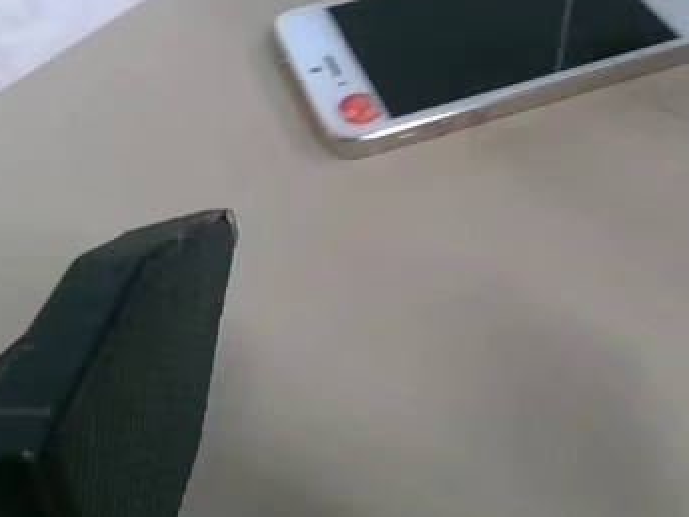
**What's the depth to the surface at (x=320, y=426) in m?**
about 0.142 m

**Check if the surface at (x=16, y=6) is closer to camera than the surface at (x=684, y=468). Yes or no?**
no

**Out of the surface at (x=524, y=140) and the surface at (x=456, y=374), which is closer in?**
the surface at (x=456, y=374)

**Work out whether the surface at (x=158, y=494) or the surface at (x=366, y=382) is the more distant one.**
the surface at (x=366, y=382)

